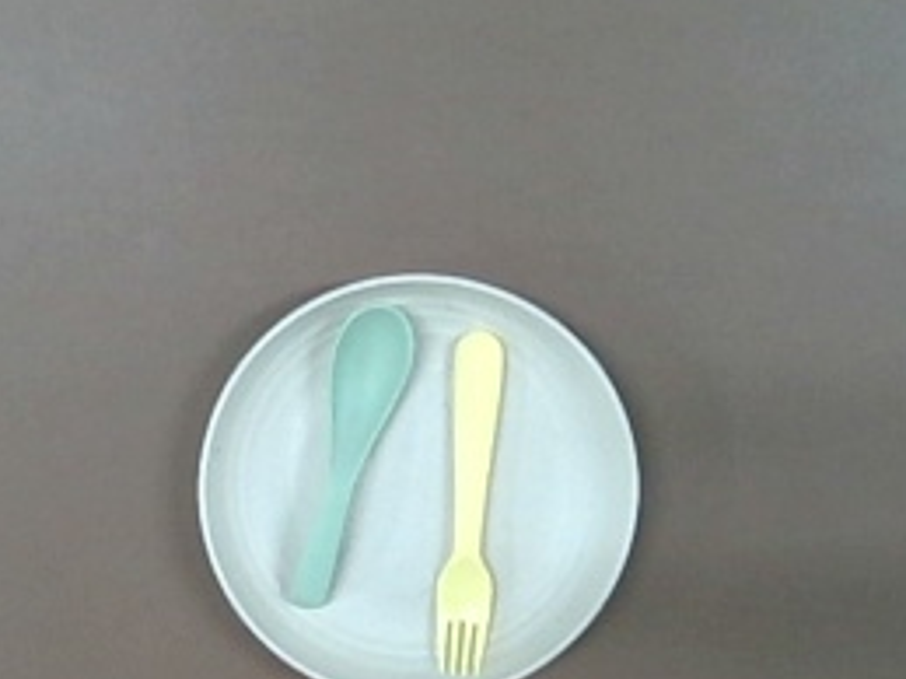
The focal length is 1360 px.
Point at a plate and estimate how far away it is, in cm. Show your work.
Position in the image: (257, 512)
Edges: (197, 490), (638, 490)
Size in pixels = 638 - 197 = 441 px
Actual size ≈ 20.3 cm
Distance from the camera = focal length * actual size / size in pixels = 1360 * 20.3 / 441 = 62.6 cm
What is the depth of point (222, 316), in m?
0.633
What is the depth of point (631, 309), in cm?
62.3
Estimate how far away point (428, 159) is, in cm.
61.7
